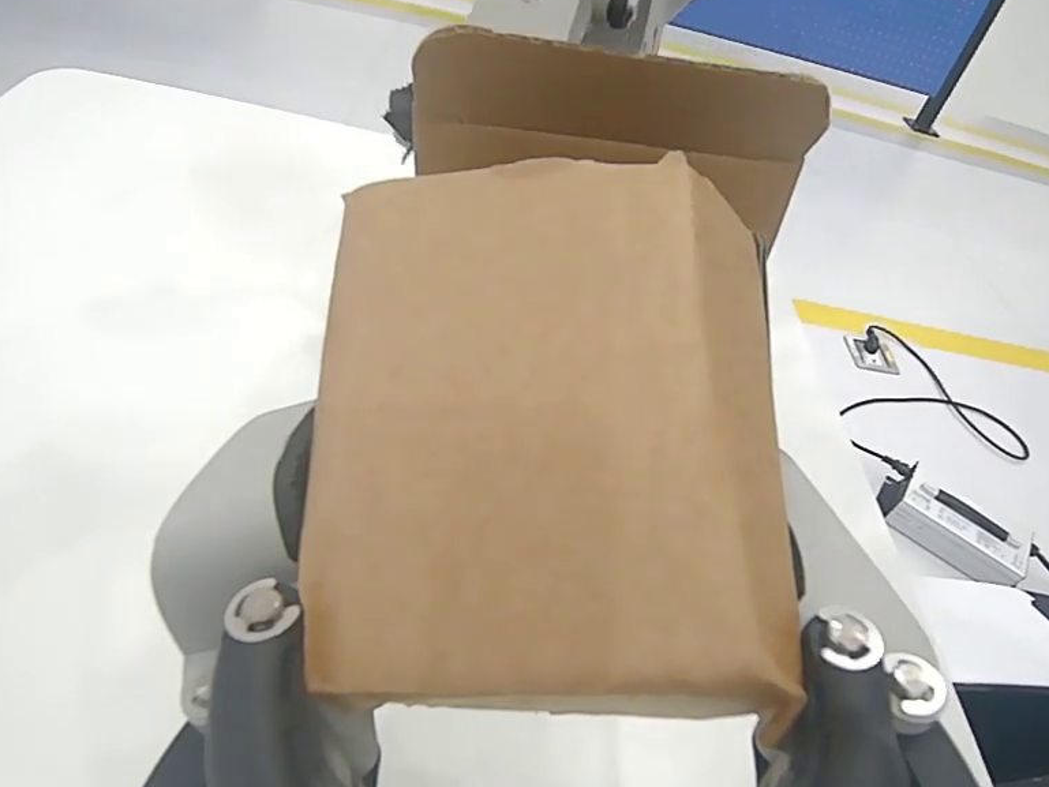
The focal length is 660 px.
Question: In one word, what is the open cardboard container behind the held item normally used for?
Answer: Packaging

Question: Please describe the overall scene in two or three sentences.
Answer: A gripper with grey and black fingers holds a brown, paper-like package above a white tabletop, with an open cardboard flap visible behind it. To the right, a black cord runs from a floor outlet, and a light-coloured rectangular device with cables rests on the pale floor. Yellow lines mark the floor, and a blue panel stands in the background.

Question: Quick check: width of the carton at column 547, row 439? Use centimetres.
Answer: 6.9 cm

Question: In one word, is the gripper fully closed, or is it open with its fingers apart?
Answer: Open

